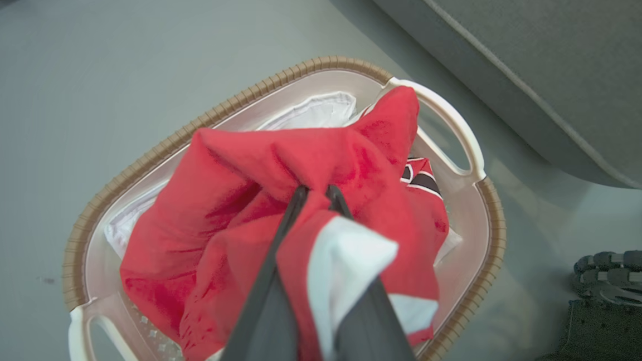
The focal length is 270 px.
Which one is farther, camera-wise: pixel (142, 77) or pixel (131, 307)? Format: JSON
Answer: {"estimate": "pixel (142, 77)"}
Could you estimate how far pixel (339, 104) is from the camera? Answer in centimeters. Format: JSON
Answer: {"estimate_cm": 26.9}
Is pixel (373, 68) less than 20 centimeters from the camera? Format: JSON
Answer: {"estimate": false}
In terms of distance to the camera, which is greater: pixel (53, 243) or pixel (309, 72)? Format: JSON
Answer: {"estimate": "pixel (53, 243)"}
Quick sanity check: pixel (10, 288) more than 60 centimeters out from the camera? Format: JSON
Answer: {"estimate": false}
